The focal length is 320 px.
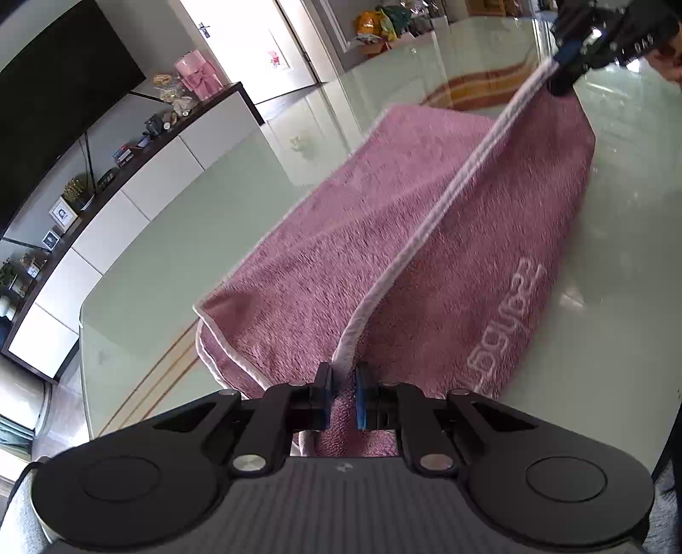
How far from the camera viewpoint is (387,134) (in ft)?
1.096

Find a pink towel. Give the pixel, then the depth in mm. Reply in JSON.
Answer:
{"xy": [323, 255], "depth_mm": 257}

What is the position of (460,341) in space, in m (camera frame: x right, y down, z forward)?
(0.063, 0.025, 0.163)

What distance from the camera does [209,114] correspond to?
4.170 feet

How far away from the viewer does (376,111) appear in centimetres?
42.1

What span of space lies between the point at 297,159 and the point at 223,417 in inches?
15.62

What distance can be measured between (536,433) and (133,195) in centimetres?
162.0

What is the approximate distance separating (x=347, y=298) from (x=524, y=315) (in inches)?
4.66

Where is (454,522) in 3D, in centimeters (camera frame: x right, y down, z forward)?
(2.0, 4.1, 4.4)

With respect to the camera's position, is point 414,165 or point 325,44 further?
point 325,44

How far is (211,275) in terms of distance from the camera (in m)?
0.334

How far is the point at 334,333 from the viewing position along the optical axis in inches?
8.38

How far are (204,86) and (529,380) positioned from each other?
180.0 centimetres

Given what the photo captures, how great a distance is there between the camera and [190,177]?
1375mm

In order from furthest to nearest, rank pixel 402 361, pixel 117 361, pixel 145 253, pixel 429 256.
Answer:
pixel 145 253 > pixel 117 361 > pixel 429 256 > pixel 402 361

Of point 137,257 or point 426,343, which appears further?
point 137,257

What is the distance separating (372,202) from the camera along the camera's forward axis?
27.3 centimetres

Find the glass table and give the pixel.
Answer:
(179, 243)

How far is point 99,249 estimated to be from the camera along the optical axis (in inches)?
47.75
